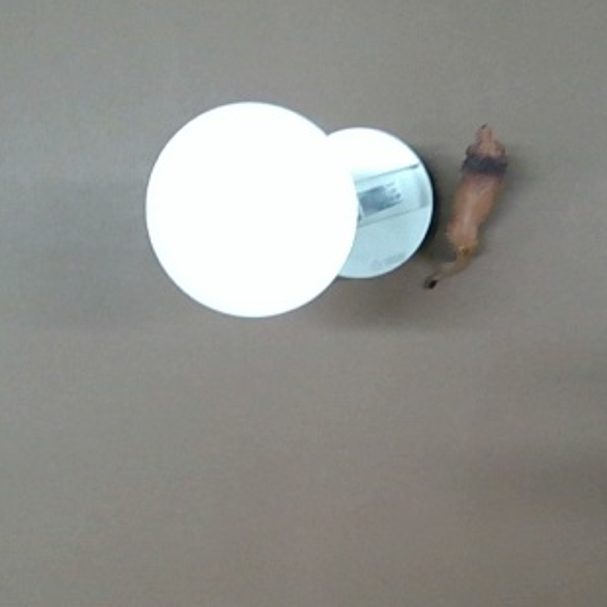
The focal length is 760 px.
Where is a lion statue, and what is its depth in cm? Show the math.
Location: (474, 206)
Edge pixels: (453, 273), (494, 136)
Apparent span = √((494 - 453)² + (273 - 136)²) = 143 px
Physical span ≈ 11.2 cm
Distance = focal length × physical span / apparent span = 760 × 11.2 / 143 = 59.5 cm
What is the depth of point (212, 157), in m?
0.41
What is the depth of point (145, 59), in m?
0.62
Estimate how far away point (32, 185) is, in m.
0.65
